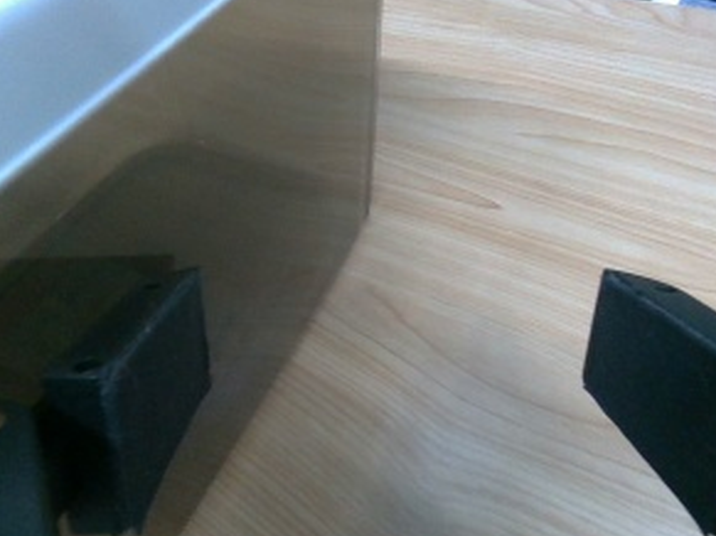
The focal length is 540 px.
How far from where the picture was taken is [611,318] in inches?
3.77

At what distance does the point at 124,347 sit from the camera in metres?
0.068

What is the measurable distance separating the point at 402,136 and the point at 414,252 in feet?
0.228

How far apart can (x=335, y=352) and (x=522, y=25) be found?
0.226m

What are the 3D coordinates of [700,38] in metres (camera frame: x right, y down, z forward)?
(0.173, -0.116, 0.275)

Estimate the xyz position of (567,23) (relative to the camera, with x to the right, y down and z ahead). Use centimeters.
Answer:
(11.4, -13.3, 29.5)

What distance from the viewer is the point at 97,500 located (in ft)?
0.218

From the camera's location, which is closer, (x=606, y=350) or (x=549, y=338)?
(x=606, y=350)

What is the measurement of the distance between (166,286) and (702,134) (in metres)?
0.234

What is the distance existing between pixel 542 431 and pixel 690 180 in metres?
0.126

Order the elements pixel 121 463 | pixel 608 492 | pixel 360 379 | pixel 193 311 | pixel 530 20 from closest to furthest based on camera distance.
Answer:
1. pixel 121 463
2. pixel 193 311
3. pixel 608 492
4. pixel 360 379
5. pixel 530 20

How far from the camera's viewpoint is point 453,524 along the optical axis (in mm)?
137

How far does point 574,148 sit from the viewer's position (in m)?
0.228

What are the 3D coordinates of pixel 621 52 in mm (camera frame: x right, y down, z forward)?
(132, -108, 272)

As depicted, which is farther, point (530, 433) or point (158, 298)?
point (530, 433)

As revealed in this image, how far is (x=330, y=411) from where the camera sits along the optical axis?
160mm

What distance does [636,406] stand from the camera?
89mm

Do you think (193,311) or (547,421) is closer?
(193,311)

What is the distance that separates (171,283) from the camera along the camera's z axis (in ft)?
0.290

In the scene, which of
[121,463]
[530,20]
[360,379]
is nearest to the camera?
[121,463]

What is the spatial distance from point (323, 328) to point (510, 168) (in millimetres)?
106

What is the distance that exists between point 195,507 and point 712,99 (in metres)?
0.266

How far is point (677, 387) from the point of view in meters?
0.079
